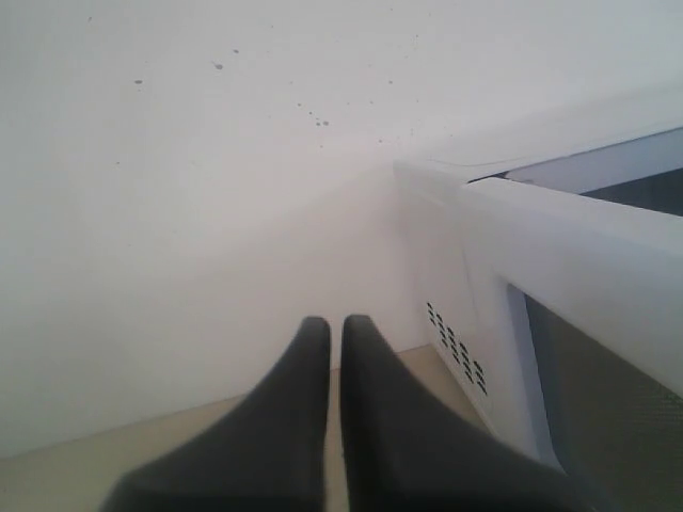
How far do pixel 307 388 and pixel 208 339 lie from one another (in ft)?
1.806

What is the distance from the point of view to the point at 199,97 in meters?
0.518

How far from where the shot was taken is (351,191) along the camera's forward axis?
0.566 metres

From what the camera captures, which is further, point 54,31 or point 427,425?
point 54,31

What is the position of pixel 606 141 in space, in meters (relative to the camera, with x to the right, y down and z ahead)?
(0.189, -0.064, 0.374)

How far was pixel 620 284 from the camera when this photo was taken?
19.6cm

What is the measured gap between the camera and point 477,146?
0.522 metres

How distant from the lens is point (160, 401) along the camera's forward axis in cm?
62.3

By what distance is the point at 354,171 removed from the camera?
22.07 inches

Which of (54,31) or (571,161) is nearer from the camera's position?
(571,161)

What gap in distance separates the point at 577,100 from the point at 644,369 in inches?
17.90

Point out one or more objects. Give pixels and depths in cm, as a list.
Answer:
- open door [582, 257]: 21.8 cm
- white wall [215, 160]: 53.6 cm

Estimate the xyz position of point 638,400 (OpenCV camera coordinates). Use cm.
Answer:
(13.2, 7.4, 23.4)

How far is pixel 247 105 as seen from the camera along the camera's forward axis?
20.73 inches

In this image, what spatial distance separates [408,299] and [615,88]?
32.5cm

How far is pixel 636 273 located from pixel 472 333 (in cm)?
23.6

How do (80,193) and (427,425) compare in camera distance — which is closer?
(427,425)

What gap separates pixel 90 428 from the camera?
620mm
